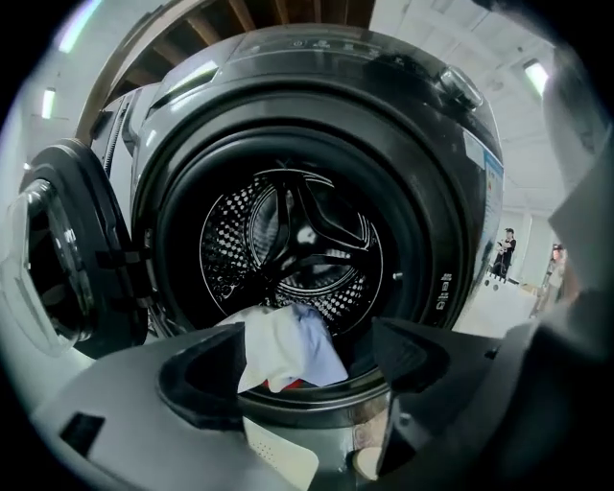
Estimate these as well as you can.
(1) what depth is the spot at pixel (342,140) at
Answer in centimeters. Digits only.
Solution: 11.0
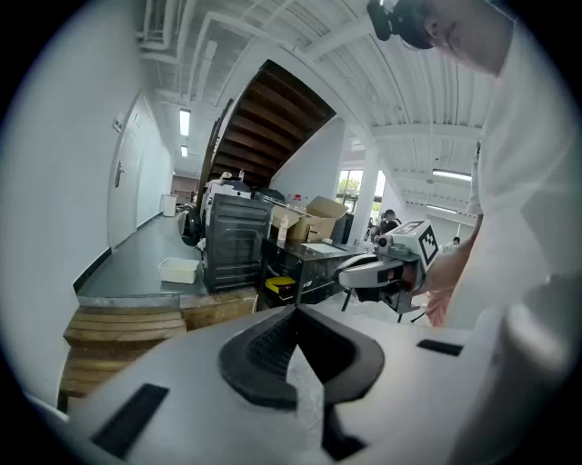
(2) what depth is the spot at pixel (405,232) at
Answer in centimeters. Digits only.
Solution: 20.0
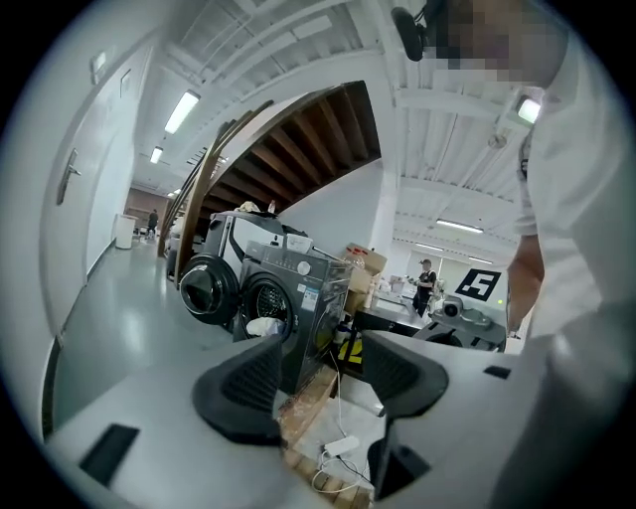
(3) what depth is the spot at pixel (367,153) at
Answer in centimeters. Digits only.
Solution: 189.2
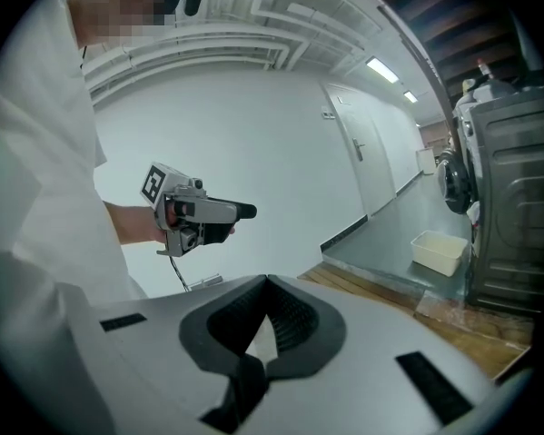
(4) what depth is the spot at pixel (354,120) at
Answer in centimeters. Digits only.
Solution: 165.7
